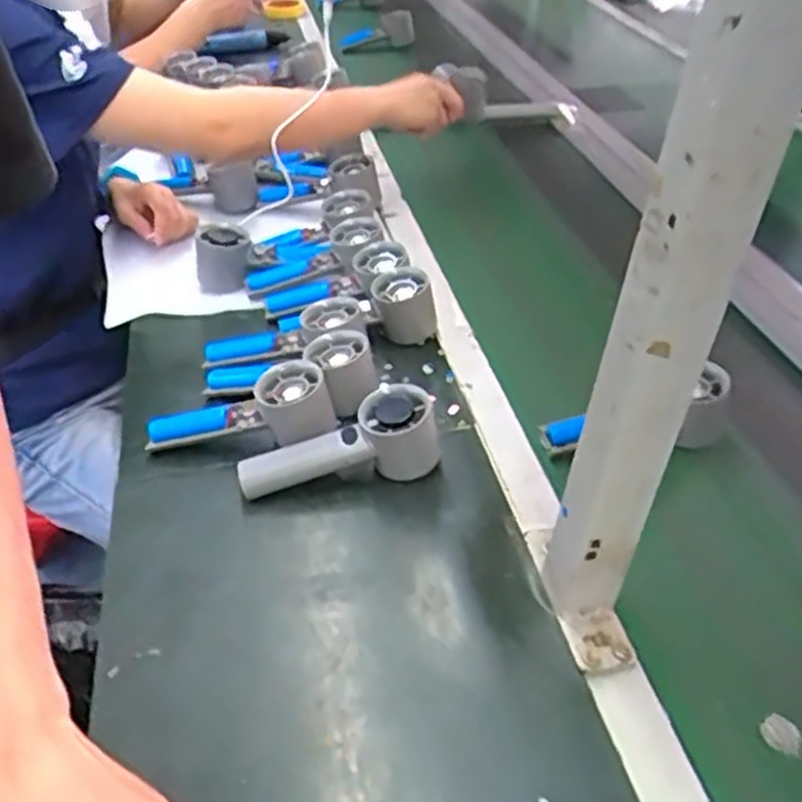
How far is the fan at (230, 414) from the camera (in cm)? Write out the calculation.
Edge pixels: (145, 448), (327, 391)
Real span ~ 16.2 cm
Span in pixels = sqrt((327 - 145)**2 + (448 - 391)**2) = 191 px
Focal length ~ 780 px
Depth = focal length * real span / span in pixels = 780 * 16.2 / 191 = 66.2 cm
